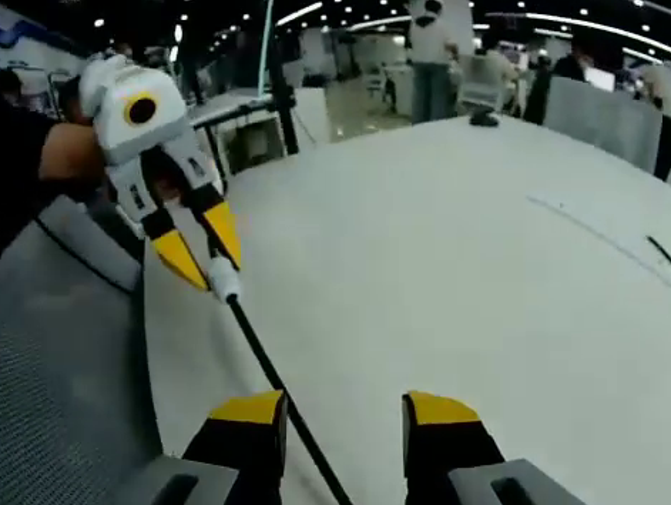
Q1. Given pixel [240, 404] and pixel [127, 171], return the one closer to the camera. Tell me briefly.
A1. Pixel [240, 404].

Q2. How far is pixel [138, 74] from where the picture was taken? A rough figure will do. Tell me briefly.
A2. Depth: 16 cm.

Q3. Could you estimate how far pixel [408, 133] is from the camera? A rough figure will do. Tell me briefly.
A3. About 78 cm from the camera.

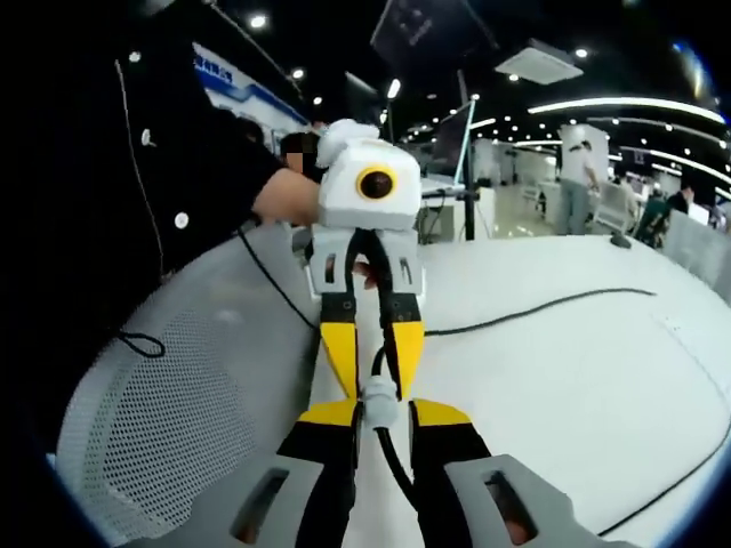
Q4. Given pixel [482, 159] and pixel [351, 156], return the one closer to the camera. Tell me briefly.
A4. Pixel [351, 156].

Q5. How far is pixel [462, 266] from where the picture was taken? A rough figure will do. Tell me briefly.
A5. Depth: 48 cm.

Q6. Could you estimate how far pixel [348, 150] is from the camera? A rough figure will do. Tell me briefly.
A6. About 15 cm from the camera.

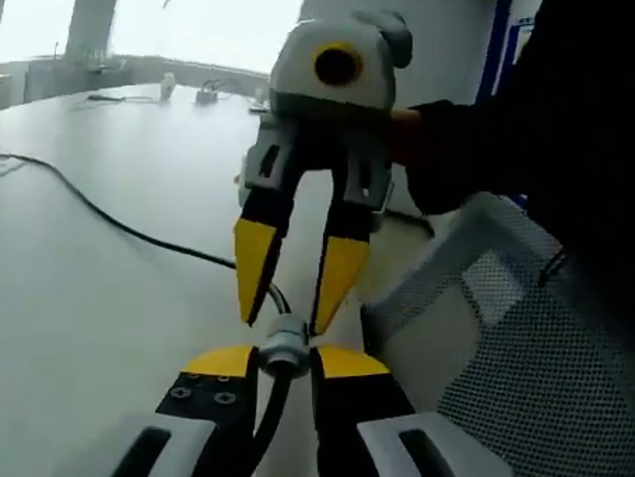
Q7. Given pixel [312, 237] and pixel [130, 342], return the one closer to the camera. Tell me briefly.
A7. Pixel [130, 342].

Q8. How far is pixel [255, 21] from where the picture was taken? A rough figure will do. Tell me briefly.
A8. Depth: 186 cm.

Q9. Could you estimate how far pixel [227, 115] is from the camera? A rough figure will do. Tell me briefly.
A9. About 104 cm from the camera.

